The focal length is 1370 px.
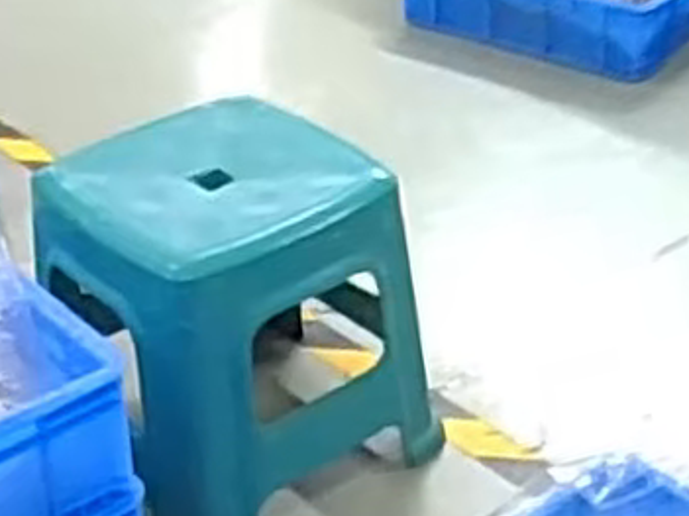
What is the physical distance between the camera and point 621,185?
64.03 inches

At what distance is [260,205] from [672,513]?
1.298 feet

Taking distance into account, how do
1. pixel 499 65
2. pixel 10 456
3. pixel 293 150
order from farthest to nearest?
pixel 499 65
pixel 293 150
pixel 10 456

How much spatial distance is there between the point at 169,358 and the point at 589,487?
1.094ft

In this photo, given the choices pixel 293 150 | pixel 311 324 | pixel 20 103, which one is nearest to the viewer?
pixel 293 150

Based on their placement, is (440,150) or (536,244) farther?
(440,150)

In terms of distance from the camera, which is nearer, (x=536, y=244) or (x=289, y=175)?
(x=289, y=175)

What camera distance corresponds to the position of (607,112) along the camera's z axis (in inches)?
74.05

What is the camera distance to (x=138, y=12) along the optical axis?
107.50 inches

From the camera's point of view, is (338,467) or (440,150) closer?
(338,467)

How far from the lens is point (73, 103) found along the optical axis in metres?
2.746

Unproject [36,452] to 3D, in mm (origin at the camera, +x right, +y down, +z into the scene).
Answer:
(-186, 117, 832)

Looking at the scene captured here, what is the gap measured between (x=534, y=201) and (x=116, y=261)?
26.55 inches

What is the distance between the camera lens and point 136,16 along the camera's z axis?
2736 millimetres

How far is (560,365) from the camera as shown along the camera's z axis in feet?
4.428

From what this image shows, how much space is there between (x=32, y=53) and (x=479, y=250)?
1457 millimetres

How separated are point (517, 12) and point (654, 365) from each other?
767 mm

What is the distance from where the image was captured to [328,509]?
1188 millimetres

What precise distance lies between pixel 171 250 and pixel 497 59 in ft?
3.555

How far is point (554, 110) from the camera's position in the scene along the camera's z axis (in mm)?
1920

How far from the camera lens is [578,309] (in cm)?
142.5

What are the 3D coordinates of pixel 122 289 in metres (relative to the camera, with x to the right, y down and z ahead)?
(-0.168, 0.024, 1.045)

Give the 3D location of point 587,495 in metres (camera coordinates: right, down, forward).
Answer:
(0.184, 0.180, 1.024)
